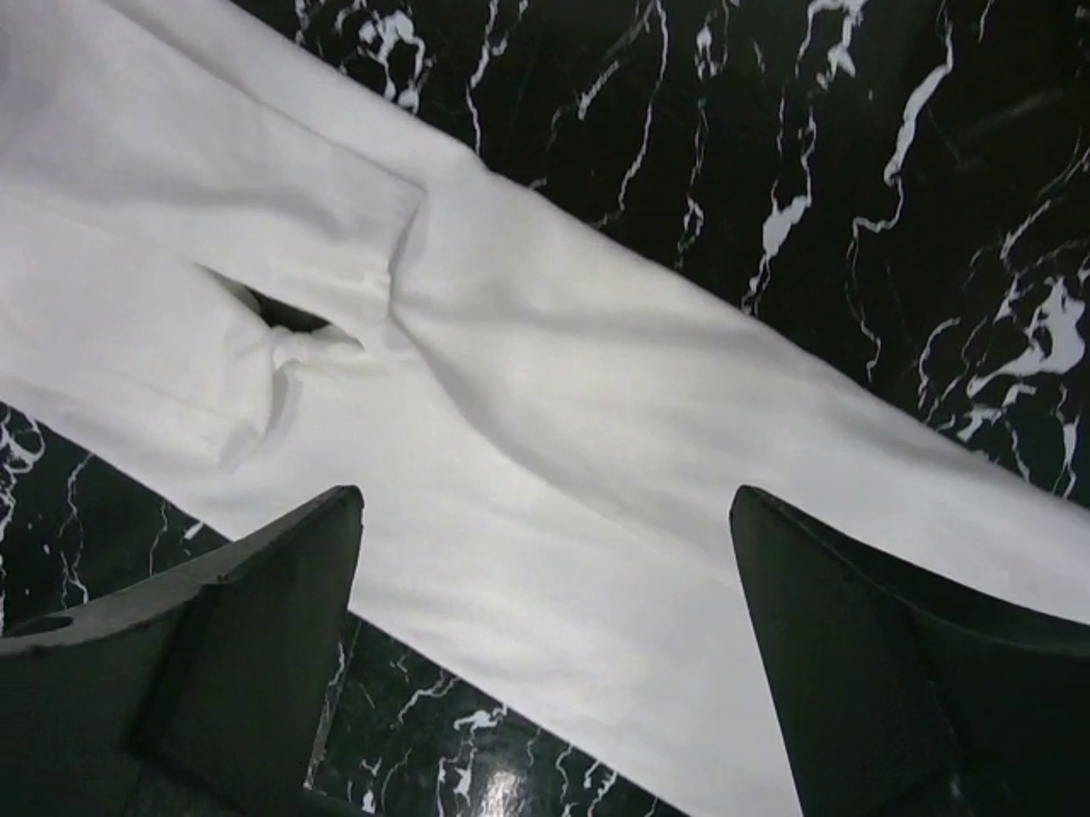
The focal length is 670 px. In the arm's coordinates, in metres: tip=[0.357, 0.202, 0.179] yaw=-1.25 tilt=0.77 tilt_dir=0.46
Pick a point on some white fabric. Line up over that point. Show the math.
White fabric: pixel (550, 421)
Spot straight below the gripper: (592, 421)
Offset right in the picture ≈ -0.019 m
Offset up in the picture ≈ 0.000 m
Picture right, in the arm's axes = (cos(yaw), sin(yaw)) = (cos(-1.25), sin(-1.25)) = (0.315, -0.949)
Picture up, in the arm's axes = (-sin(yaw), cos(yaw)) = (0.949, 0.315)
Move = offset right × picture right + offset up × picture up = -0.019 × (0.315, -0.949) + 0.000 × (0.949, 0.315) = (-0.006, 0.018) m
Goal = tip + move = (0.357, 0.202) + (-0.006, 0.018) = (0.351, 0.220) m
Distance to move = √((-0.006)² + 0.018²) = 0.019 m
Already lined up (within 0.02 m)? 0.019 < 0.02, so yes
